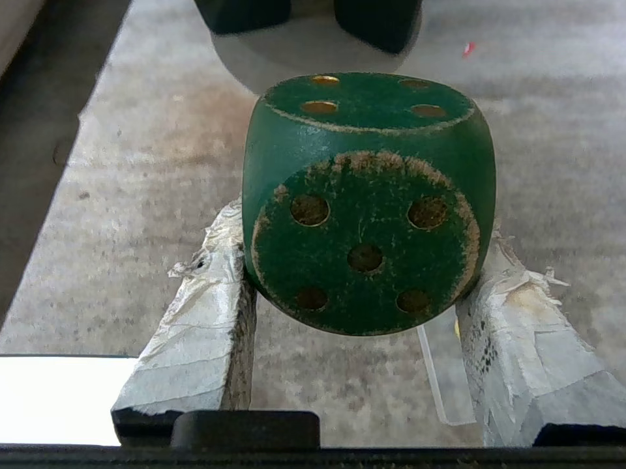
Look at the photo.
Judging from the image, how far is the point at (x=550, y=75) from the point at (x=223, y=23)? [inches] 35.3 inches
Which of these is closer to the viewer: the point at (x=585, y=170) or the point at (x=550, y=75)? The point at (x=585, y=170)
How far does the point at (x=572, y=170) sit from the point at (x=38, y=167)? [inches] 48.2 inches
Which one is closer up, the point at (x=48, y=241) or the point at (x=223, y=23)? The point at (x=48, y=241)
Camera distance of the point at (x=156, y=87)? [inches] 43.8 inches
